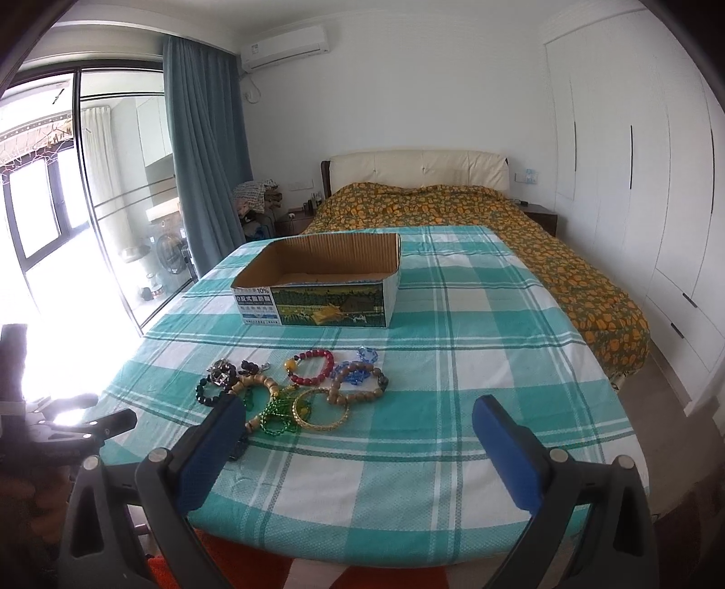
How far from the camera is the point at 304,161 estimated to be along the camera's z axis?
241.8 centimetres

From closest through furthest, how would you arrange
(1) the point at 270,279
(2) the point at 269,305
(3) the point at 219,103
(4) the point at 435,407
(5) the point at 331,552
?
1. (5) the point at 331,552
2. (4) the point at 435,407
3. (2) the point at 269,305
4. (1) the point at 270,279
5. (3) the point at 219,103

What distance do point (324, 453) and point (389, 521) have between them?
102 millimetres

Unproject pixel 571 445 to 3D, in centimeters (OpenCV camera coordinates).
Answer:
(23.8, 14.7, 21.4)

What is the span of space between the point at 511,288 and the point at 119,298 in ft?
6.659

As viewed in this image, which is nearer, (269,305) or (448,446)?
(448,446)

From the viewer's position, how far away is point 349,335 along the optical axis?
440 mm

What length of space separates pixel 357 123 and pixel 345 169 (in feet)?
1.592

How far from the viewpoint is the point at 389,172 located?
2.226 meters

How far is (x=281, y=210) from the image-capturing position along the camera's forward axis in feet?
8.673

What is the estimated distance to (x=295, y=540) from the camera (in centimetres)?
18.7

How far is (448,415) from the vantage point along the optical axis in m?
0.290

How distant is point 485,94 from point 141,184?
3.634 meters

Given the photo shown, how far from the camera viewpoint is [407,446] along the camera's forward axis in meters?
0.267

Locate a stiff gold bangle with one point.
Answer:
(320,410)

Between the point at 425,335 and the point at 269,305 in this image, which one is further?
the point at 269,305

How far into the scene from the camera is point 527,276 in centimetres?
51.8

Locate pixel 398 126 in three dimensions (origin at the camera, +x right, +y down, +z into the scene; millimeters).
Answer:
(373, -1711, 2119)
